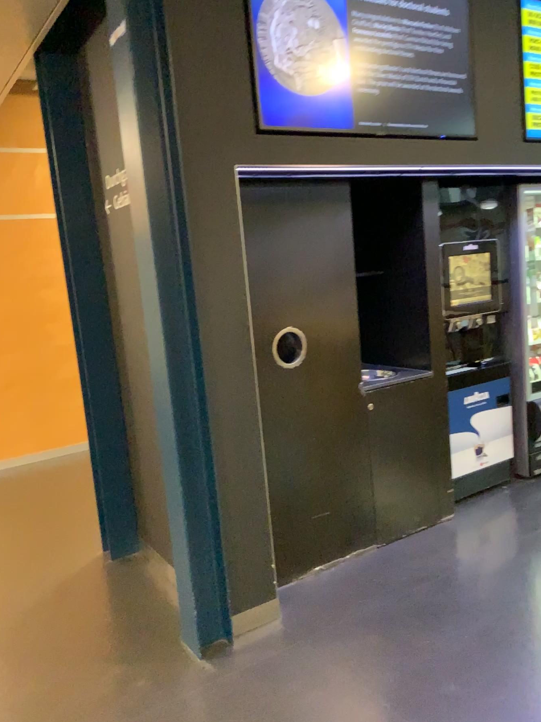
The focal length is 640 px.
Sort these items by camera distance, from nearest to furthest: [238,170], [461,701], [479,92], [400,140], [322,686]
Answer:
[461,701], [322,686], [238,170], [400,140], [479,92]

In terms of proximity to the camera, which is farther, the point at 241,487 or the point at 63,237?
the point at 63,237

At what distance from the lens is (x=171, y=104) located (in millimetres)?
2322

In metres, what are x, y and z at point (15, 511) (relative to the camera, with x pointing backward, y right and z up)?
(-4.14, -1.65, -0.97)

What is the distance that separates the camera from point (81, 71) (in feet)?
9.94

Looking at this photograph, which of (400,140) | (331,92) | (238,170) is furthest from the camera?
(400,140)

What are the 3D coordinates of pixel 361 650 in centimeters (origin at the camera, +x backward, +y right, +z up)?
(-242, 35, -109)

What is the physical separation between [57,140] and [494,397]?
284 centimetres

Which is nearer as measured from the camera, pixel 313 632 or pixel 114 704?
pixel 114 704

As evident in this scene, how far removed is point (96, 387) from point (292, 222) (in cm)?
135

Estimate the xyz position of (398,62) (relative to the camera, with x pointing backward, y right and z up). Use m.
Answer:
(-2.89, 0.58, 1.35)

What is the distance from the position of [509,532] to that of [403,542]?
536 mm

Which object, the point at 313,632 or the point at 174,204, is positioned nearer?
the point at 174,204

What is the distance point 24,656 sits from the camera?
257 cm

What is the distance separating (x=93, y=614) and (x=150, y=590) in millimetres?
282

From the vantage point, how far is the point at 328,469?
3110 mm

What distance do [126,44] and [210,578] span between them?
203 cm

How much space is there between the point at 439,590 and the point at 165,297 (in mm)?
1733

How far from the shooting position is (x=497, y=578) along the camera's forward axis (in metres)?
2.84

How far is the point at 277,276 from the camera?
287 cm

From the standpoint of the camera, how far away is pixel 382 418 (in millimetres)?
3278

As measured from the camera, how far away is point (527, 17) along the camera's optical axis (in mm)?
3326

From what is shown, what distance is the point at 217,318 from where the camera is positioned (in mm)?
2457
